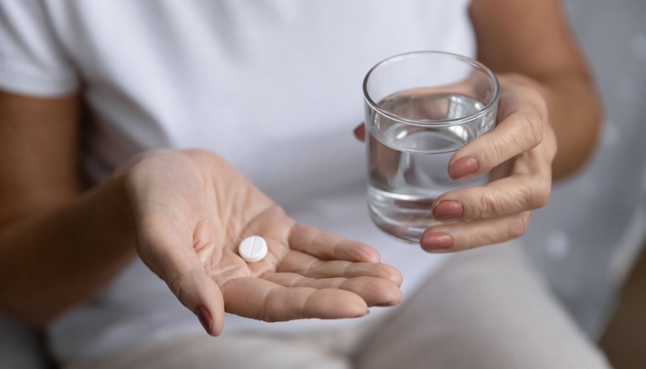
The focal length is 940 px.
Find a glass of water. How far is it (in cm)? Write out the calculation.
Location: (421, 132)
Edges: (389, 233), (447, 52)
Apparent size = sqrt((447 - 389)**2 + (233 - 52)**2) = 190 px
Physical size ~ 10.0 cm
Distance from the camera = focal length * physical size / apparent size = 940 * 10.0 / 190 = 49.5 cm
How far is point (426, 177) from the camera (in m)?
0.48
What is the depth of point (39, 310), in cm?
60.9
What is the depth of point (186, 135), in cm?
59.1
